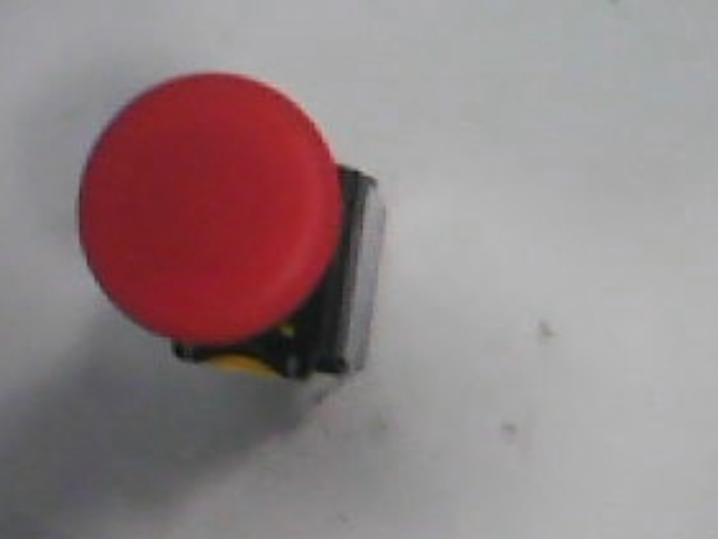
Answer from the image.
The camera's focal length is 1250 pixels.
The breadth of the red button is about 39mm.
The red button sits 183mm from the camera.
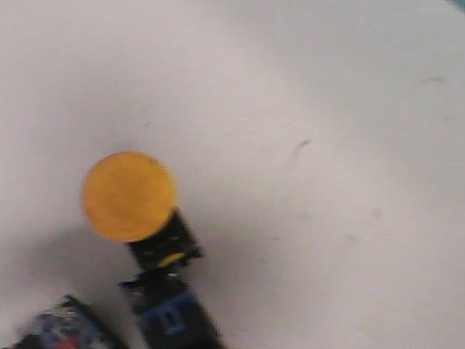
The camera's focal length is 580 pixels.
The breadth of the yellow button is about 34mm.
The yellow button sits 214mm from the camera.
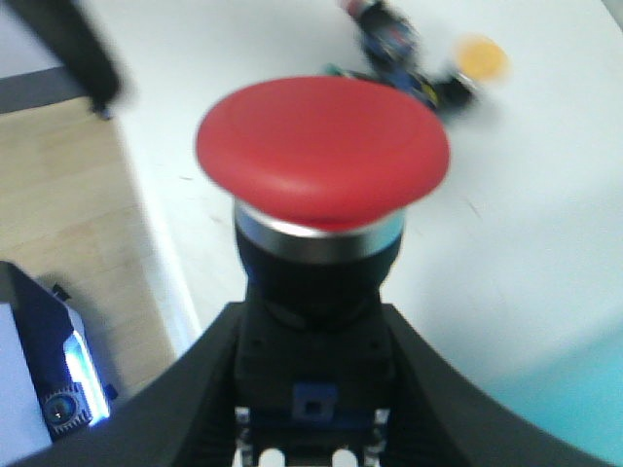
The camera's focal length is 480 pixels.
The red button sits 72mm from the camera.
